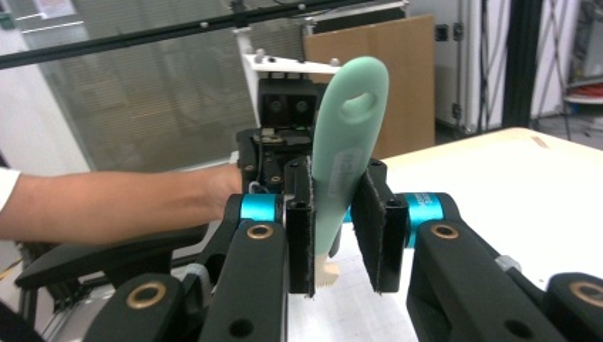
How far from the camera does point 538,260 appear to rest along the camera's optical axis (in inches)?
12.76

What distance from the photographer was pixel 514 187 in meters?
0.456

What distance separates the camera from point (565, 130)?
2.202 metres

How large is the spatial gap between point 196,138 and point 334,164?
2490 millimetres

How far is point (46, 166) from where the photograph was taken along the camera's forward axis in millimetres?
2239

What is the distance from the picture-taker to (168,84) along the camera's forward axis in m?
2.246

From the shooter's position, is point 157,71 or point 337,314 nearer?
point 337,314

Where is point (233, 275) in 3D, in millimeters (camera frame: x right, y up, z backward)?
(-12, -18, -54)

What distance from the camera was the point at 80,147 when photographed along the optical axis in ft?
7.371

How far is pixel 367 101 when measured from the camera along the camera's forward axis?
0.085 metres

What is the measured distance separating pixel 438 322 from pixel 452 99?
2490 millimetres

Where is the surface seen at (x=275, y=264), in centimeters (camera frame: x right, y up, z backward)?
(-0.5, -1.7, -5.7)

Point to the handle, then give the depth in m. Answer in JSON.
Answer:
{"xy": [349, 164], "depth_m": 0.094}

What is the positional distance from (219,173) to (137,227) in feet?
0.452

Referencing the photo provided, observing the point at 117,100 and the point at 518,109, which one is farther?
the point at 117,100

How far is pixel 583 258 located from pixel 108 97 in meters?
2.565

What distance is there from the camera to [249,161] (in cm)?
20.7

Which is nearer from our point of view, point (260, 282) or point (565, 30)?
point (260, 282)
